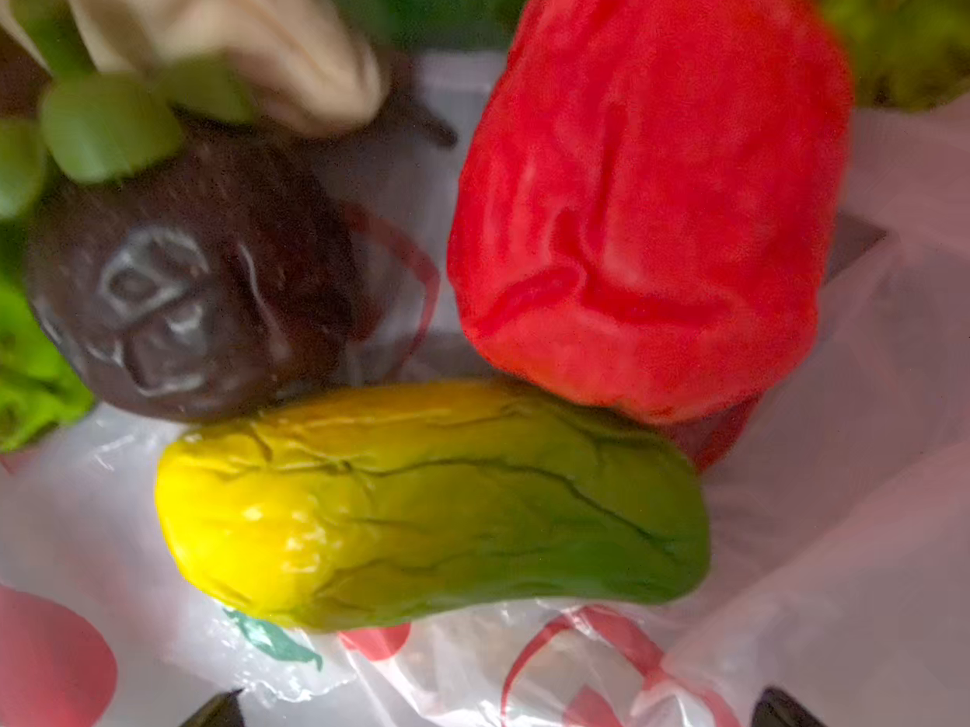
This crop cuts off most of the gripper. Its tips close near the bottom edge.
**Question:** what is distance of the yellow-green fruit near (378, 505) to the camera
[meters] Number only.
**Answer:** 0.099

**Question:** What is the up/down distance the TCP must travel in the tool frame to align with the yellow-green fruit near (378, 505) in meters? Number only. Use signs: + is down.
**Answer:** -0.030

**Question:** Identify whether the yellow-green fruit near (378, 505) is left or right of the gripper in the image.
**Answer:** left

